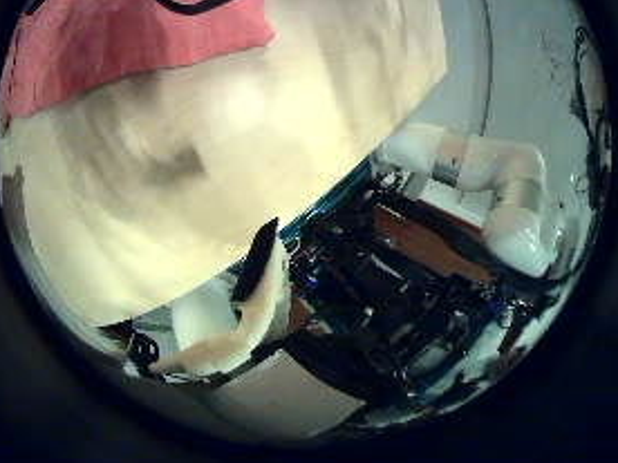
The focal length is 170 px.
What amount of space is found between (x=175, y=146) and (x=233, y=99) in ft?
0.182

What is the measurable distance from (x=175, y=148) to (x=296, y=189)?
4.81 inches

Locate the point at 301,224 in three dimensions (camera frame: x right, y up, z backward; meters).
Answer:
(-0.013, 0.011, -0.308)

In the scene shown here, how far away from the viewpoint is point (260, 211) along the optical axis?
17.3 centimetres

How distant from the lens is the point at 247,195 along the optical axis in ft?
0.496

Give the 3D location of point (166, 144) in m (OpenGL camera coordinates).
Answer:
(-0.100, 0.047, -0.084)

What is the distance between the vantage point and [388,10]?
0.072 meters

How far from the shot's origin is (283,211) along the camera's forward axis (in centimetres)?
19.1

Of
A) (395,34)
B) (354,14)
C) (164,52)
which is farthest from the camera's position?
(395,34)

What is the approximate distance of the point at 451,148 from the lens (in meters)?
0.198

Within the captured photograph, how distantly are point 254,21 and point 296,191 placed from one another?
0.163m

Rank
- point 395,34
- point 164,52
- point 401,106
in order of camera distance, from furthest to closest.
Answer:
point 401,106 > point 395,34 > point 164,52

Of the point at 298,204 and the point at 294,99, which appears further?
the point at 298,204

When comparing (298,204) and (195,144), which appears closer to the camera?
(195,144)

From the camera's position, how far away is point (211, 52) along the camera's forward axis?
52 millimetres

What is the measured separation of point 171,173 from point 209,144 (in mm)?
38

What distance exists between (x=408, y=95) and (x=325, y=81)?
0.666ft

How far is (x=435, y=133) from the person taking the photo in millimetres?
211

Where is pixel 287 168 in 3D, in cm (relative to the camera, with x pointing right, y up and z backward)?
(-2.1, 5.8, -15.6)

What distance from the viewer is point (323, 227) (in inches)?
13.39

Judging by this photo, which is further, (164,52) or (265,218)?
(265,218)

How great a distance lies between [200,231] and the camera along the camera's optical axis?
0.150 metres
